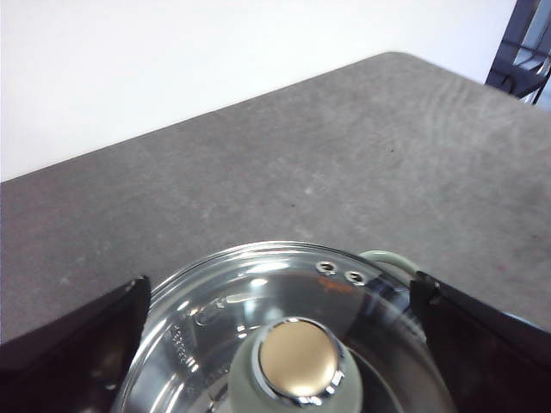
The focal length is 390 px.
1. What's the range from the camera to the spot at pixel (323, 243)?
A: 234 mm
B: 509 mm
B
2. Determine the distance from the pale green knob seen at (297, 360) to the spot at pixel (2, 348).
A: 273 mm
B: 140 mm
C: 530 mm
B
3. For the spot at pixel (375, 291) and the pale green knob seen at (297, 360), whose distance to the camera is larger?
A: the pale green knob seen at (297, 360)
B: the spot at pixel (375, 291)
B
4. At what distance from the camera does the spot at pixel (188, 342) appear?
A: 138 mm
B: 291 mm
B
